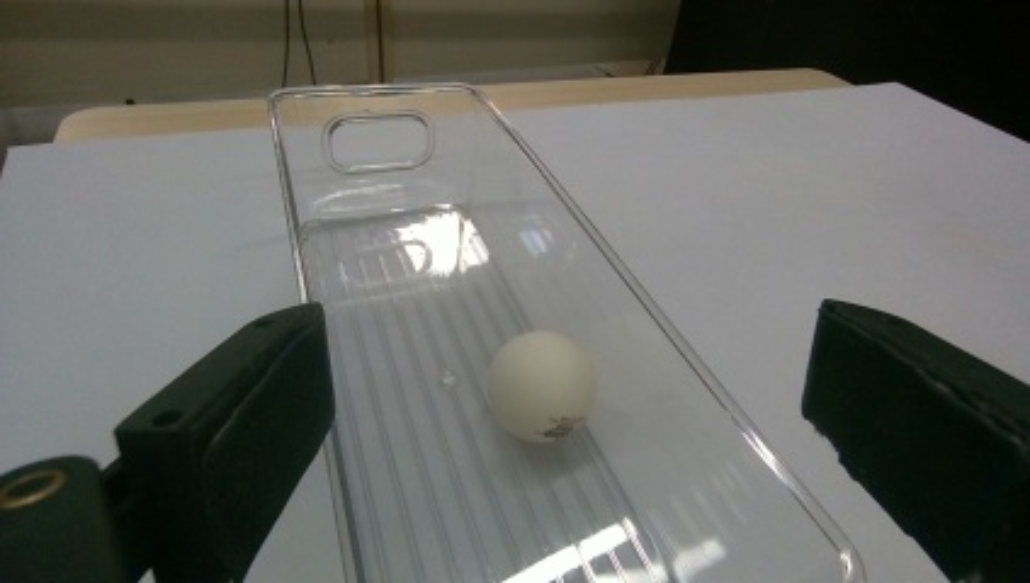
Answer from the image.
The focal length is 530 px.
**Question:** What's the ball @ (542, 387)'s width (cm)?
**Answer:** About 3.9 cm

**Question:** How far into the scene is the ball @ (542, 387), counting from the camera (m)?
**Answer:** About 0.181 m

